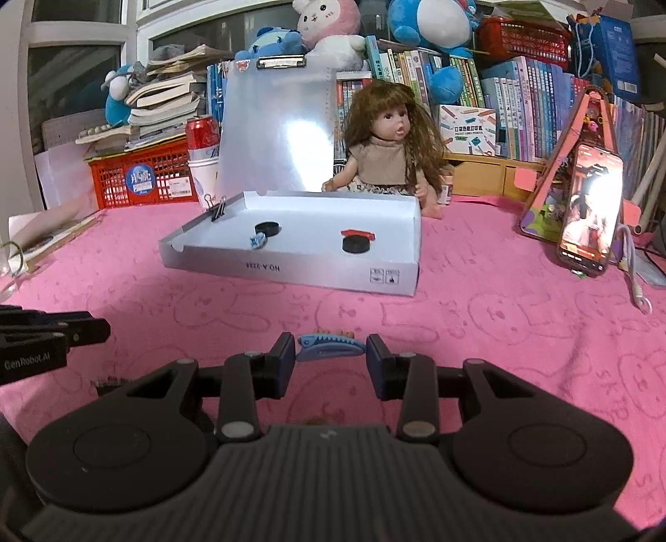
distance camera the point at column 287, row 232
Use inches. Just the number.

16.8

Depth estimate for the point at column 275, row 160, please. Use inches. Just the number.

21.8

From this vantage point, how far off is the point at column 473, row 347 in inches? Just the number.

8.7

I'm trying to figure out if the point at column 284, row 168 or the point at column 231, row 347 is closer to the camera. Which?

point at column 231, row 347

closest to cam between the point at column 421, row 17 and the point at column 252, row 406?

point at column 252, row 406

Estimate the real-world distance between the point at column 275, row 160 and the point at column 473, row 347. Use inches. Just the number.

18.7

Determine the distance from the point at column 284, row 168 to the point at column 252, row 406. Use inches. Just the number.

21.1

